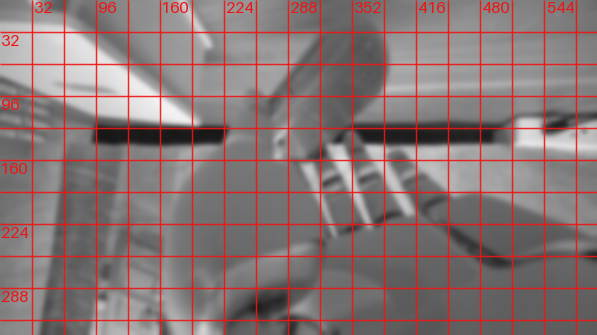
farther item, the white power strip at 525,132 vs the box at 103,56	the white power strip
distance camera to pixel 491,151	37.2 cm
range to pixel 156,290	54.8 cm
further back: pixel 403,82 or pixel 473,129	pixel 473,129
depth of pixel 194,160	56.7 cm
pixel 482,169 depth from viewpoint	37.2 cm
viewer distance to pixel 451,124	41.9 cm
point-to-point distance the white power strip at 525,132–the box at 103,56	56.4 cm
